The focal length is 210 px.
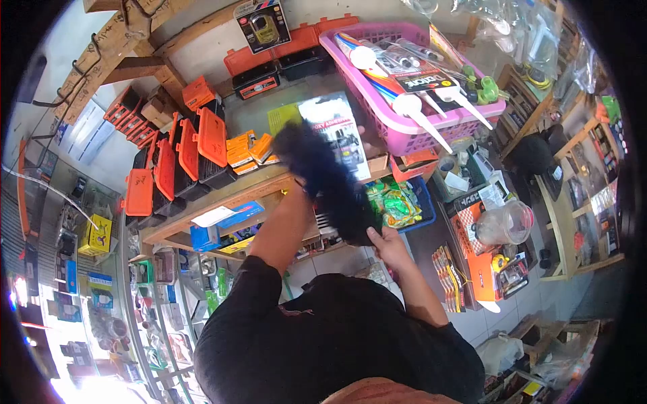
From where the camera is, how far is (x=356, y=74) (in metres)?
0.327

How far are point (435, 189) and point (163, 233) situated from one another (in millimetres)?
1008

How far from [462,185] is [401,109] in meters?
0.586

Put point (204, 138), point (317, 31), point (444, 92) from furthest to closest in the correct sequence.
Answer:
point (317, 31) → point (204, 138) → point (444, 92)

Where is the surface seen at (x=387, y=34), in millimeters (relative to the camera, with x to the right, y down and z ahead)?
(213, -508, 430)

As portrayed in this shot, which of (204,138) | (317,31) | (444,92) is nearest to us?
(444,92)

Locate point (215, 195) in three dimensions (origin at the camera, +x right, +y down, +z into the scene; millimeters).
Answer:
(-240, -25, 459)

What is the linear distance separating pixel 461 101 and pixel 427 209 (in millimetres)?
636

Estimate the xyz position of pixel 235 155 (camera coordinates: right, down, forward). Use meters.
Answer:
(-0.165, -0.104, 0.395)

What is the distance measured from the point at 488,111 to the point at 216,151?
0.537 m

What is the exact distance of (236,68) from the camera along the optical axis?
51.2cm

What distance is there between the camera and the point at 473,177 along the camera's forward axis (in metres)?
0.726

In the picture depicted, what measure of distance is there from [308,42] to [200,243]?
767 millimetres

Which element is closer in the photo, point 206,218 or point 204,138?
point 204,138

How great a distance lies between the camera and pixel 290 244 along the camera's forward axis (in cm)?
39.1

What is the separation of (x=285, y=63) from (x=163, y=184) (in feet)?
1.602

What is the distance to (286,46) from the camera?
48.5cm

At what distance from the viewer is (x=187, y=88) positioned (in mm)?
476

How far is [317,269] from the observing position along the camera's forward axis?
1.534m

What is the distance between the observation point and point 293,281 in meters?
1.523

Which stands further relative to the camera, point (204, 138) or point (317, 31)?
point (317, 31)

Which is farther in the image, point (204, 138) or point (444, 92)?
point (204, 138)

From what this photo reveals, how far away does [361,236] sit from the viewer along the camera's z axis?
40.5 centimetres
